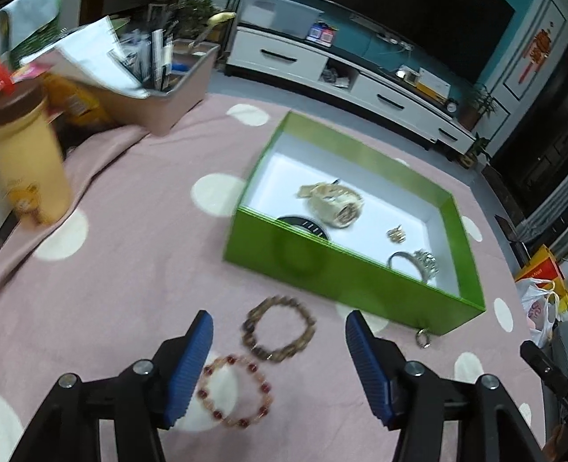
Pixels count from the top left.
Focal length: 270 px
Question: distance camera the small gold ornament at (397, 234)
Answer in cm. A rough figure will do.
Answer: 35

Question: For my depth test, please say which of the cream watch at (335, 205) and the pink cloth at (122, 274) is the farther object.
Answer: cream watch

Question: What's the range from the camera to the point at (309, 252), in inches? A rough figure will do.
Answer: 8

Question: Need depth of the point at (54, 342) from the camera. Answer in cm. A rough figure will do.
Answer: 14

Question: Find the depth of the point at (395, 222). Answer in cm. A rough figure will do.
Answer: 38

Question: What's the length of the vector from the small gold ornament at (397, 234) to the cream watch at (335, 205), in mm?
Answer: 109

